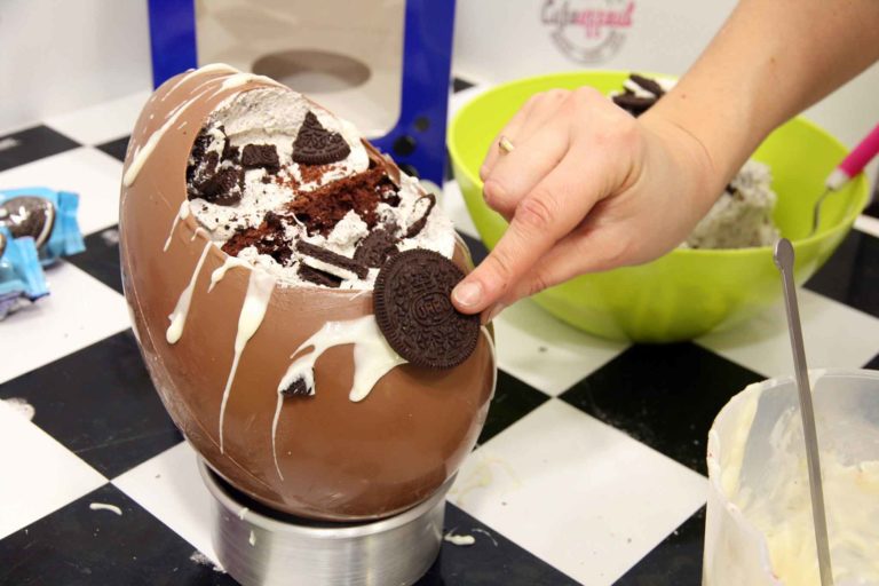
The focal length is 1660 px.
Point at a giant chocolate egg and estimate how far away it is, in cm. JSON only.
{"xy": [287, 299], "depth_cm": 62.2}
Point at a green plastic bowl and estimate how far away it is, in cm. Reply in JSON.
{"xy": [675, 274], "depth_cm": 80.1}
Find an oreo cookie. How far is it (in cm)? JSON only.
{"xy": [424, 310], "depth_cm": 63.2}
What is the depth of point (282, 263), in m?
0.649
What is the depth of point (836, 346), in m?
0.887
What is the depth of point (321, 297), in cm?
62.3
